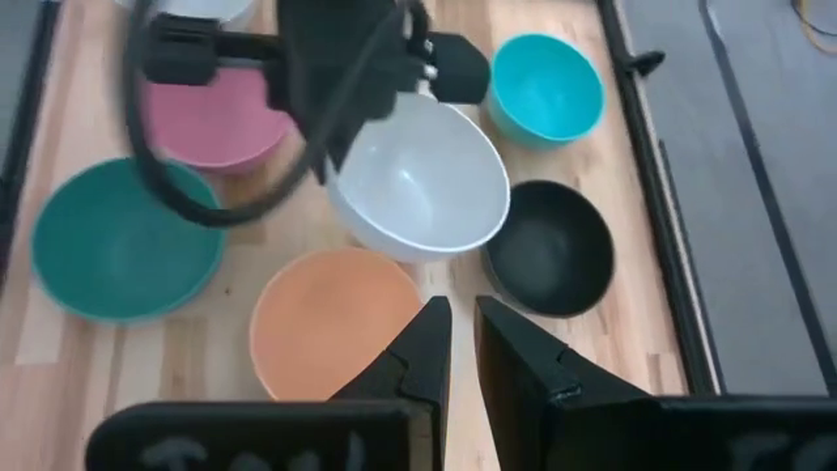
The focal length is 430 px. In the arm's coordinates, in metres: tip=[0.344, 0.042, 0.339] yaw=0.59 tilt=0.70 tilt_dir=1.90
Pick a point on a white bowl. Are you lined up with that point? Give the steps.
White bowl: at (420, 183)
Where the gripper would land if lowered vertically: (357, 357)
Error right in the image ≈ 0.037 m
Error up in the image ≈ 0.140 m
Image right, in the arm's axes = (cos(yaw), sin(yaw)) = (cos(0.59), sin(0.59)) = (0.831, 0.556)
Image up, in the arm's axes = (-sin(yaw), cos(yaw)) = (-0.556, 0.831)
Move = error right × image right + error up × image up = 0.037 × (0.831, 0.556) + 0.140 × (-0.556, 0.831) = (-0.047, 0.137) m
New position = tip + move = (0.344, 0.042) + (-0.047, 0.137) = (0.297, 0.179) m
Distance to move = √((-0.047)² + 0.137²) = 0.145 m
Lined up (within 0.02 m)? 0.145 ≥ 0.02, so no
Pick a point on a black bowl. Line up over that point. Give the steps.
Black bowl: at (547, 255)
Where the gripper would land if lowered vertically: (357, 357)
Error right in the image ≈ 0.215 m
Error up in the image ≈ 0.117 m
Image right, in the arm's axes = (cos(yaw), sin(yaw)) = (cos(0.59), sin(0.59)) = (0.831, 0.556)
Image up, in the arm's axes = (-sin(yaw), cos(yaw)) = (-0.556, 0.831)
Move = error right × image right + error up × image up = 0.215 × (0.831, 0.556) + 0.117 × (-0.556, 0.831) = (0.114, 0.217) m
New position = tip + move = (0.344, 0.042) + (0.114, 0.217) = (0.458, 0.259) m
Distance to move = √(0.114² + 0.217²) = 0.245 m
Lined up before moving (within 0.02 m)? 0.245 ≥ 0.02, so no
